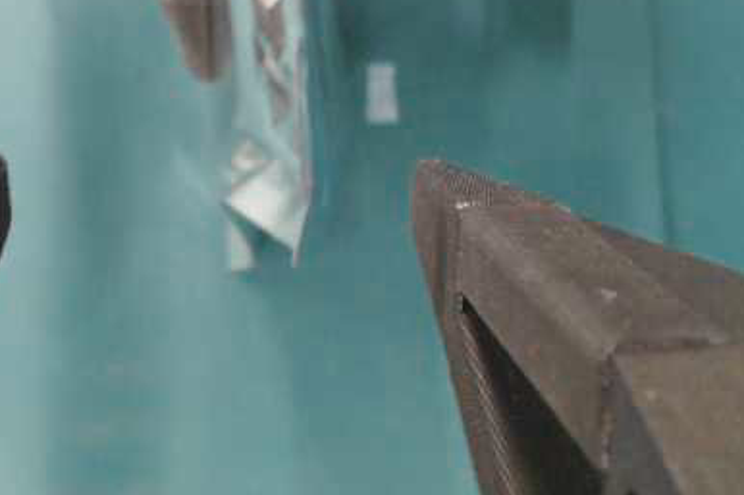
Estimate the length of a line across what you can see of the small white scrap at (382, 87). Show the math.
True span ≈ 2.0 cm
Edges: (382, 62), (382, 124)
Span in pixels = 124 - 62 = 62 px
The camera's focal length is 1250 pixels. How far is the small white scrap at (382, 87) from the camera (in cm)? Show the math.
Depth = focal length * true span / span in pixels = 1250 * 2.0 / 62 = 40.3 cm
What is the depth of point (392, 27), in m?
0.40
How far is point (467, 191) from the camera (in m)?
0.13
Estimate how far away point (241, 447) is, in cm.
37.1
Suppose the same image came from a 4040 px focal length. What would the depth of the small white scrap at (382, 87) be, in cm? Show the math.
Depth = focal length * true span / span in pixels = 4040 * 2.0 / 62 = 130.3 cm
